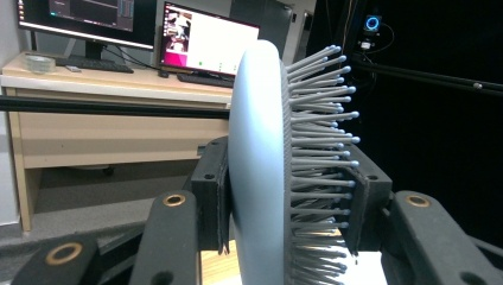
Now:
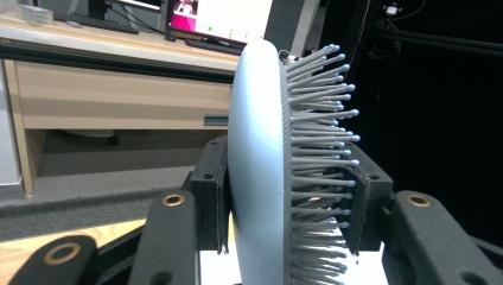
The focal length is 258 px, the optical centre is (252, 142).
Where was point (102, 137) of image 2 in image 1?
[97, 169]
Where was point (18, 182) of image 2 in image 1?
[16, 220]
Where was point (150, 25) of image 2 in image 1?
[143, 62]
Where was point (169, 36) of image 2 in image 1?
[162, 72]
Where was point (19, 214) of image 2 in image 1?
[17, 253]
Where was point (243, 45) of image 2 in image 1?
[232, 77]
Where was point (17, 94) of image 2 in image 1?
[19, 136]
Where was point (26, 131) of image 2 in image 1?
[26, 170]
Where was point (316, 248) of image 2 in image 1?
moved
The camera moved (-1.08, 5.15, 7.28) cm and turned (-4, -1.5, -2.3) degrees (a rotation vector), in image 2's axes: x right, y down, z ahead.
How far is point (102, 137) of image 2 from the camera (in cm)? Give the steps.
Same point in image 1: (97, 169)
Lens distortion: small
With the camera's turn undone = (97, 169) rotated by (4, 1.5, 2.3) degrees = (106, 145)
Disparity in y = 145 - 137 = 8 px, too small to triangulate
Depth by eye ≈ 165.0 cm
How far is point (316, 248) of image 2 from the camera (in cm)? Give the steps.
Same point in image 1: it moved, so can't triangulate
Depth by eye ≈ 8.3 cm
